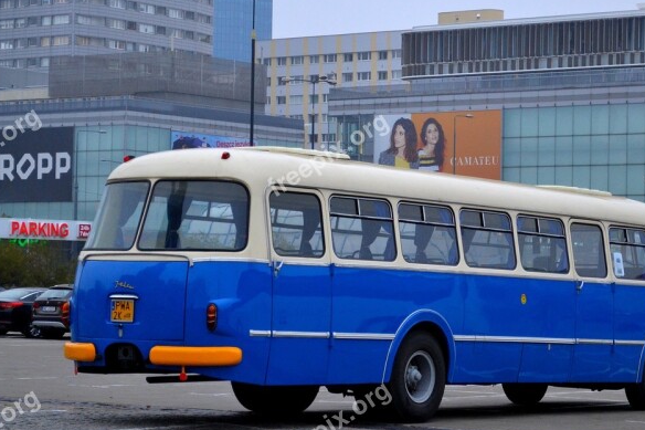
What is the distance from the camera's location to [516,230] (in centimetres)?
1777

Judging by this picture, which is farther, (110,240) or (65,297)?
(65,297)

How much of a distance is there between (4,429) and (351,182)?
4244 mm

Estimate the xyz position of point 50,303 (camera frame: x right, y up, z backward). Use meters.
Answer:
(-7.47, -2.42, -42.30)

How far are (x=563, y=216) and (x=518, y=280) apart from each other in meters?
1.41

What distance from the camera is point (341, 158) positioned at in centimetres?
1621

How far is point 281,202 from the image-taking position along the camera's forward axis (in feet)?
49.0

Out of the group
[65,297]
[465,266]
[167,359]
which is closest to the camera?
[167,359]

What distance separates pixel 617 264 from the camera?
19460mm

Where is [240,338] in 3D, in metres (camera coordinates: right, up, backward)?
(-0.76, -1.15, -14.25)

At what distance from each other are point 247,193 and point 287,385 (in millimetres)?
1866

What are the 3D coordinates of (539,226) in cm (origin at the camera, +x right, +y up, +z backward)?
(258, -13, -1820)

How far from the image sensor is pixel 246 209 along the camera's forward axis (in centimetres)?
1469

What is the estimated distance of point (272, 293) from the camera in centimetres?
1455

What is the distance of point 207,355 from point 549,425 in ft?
14.9

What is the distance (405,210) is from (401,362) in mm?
1611

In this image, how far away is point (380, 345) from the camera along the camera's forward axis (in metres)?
15.6

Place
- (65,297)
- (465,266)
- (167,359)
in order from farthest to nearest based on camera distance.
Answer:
(65,297)
(465,266)
(167,359)

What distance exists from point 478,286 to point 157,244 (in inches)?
158

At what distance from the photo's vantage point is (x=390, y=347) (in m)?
15.7

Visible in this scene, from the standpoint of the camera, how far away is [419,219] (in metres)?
16.4

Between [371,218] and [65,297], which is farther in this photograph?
[65,297]

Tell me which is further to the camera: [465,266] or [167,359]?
[465,266]
